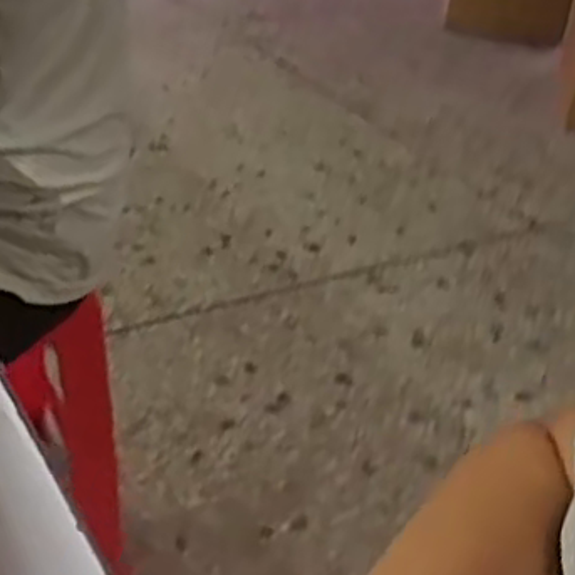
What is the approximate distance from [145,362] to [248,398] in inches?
7.34

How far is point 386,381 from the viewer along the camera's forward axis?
1637 mm

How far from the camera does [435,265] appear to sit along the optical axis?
1944 mm

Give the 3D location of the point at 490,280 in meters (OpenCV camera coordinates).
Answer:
(0.388, -0.014, 1.930)

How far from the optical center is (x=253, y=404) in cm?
156.7

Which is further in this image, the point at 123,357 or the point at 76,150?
the point at 123,357

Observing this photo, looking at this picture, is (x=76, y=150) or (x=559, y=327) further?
(x=559, y=327)

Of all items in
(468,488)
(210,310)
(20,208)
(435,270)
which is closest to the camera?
(468,488)

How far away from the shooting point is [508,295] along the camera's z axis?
1.893 metres

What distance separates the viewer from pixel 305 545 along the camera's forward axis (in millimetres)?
1349

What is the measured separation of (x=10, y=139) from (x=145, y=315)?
90.0 cm

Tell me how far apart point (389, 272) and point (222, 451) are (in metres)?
0.562

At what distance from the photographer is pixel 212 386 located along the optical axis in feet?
5.164

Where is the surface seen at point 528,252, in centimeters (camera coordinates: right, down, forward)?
(49.6, -7.3, 207.1)

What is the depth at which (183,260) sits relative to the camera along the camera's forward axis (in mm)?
1877

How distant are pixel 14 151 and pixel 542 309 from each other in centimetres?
126.6

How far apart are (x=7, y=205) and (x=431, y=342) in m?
1.023

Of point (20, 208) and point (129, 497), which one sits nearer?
point (20, 208)

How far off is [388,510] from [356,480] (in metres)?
0.061

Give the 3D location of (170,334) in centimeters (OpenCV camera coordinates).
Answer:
(-20.0, 8.0, 169.3)

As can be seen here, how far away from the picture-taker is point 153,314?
172.6cm

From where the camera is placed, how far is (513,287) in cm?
193.0

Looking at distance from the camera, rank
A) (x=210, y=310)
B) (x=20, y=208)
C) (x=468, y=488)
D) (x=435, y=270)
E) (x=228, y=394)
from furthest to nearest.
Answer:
(x=435, y=270), (x=210, y=310), (x=228, y=394), (x=20, y=208), (x=468, y=488)
